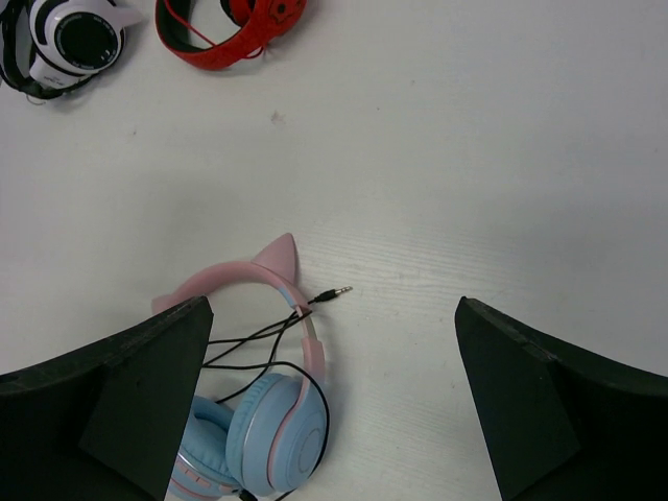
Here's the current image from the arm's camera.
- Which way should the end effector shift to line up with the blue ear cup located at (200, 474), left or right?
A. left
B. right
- A.
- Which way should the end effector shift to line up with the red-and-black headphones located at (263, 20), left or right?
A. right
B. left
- B.
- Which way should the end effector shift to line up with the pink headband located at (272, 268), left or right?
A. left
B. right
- A.
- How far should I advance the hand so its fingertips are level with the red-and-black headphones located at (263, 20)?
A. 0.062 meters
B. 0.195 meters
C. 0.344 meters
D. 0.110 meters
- C.
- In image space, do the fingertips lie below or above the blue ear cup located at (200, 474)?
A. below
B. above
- B.
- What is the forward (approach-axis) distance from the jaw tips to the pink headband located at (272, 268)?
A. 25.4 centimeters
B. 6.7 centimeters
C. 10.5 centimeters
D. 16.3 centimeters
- D.
